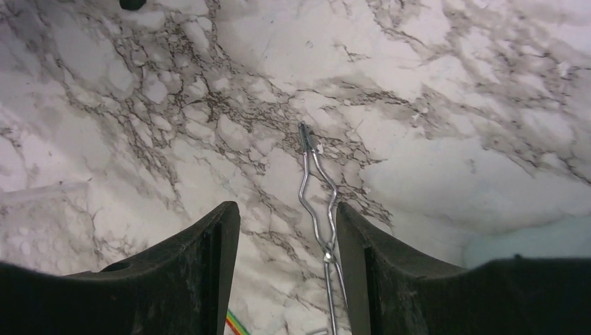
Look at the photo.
Seen from the camera, the spot at [382, 105] lies at a depth of 263 mm.
In this image, the depth of the spot at [443, 241] is roughly 257 mm.
The actual distance between the spot at [545, 54] and the spot at [58, 132] is close to 464 mm.
Between the spot at [58, 132] and the spot at [461, 229], the one that comes first in depth is the spot at [461, 229].
Of the spot at [478, 285] and the spot at [545, 54], the more distant from the viewpoint is the spot at [545, 54].
The spot at [96, 205] sits 312 mm from the camera.
